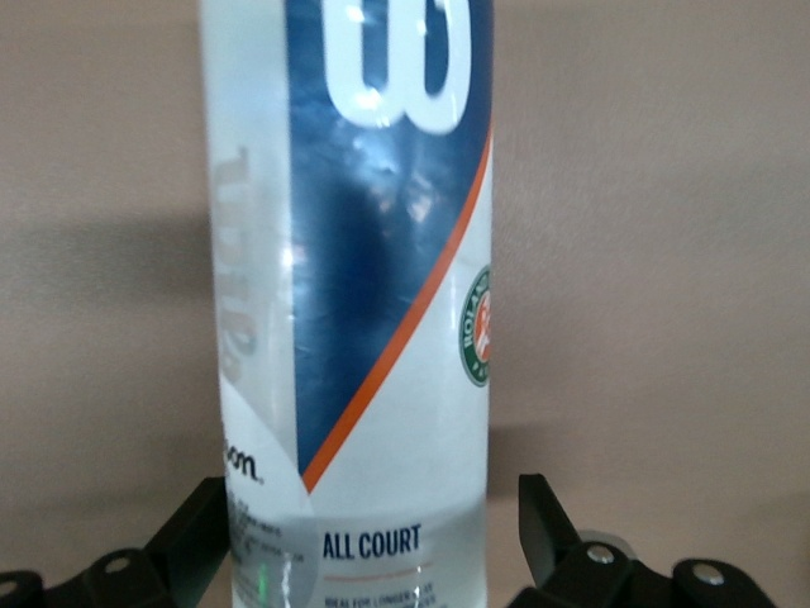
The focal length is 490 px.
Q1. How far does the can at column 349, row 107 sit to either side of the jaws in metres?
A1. 0.001 left

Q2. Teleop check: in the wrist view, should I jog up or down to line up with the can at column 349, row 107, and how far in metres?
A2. 0.106 up

